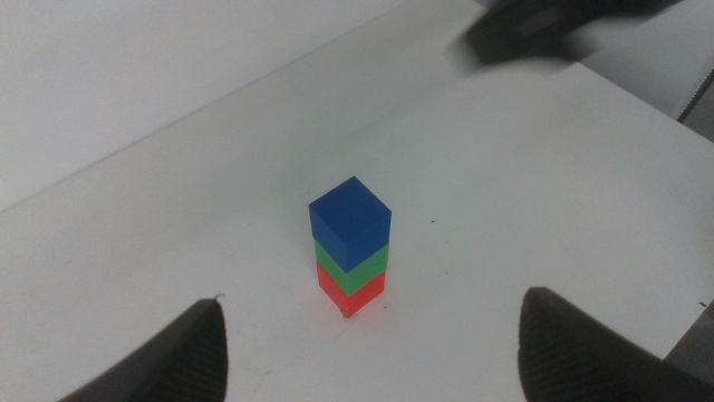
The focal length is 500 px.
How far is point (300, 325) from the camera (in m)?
0.52
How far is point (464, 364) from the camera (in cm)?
49.6
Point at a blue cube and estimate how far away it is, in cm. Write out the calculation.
Pixel: (350, 217)
Opposite edges: (329, 191), (373, 254)
Span in pixels = sqrt((373 - 329)**2 + (254 - 191)**2) = 77 px
Real span ~ 6.8 cm
Distance from the camera = focal length * real span / span in pixels = 500 * 6.8 / 77 = 44.2 cm
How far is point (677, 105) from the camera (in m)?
0.77
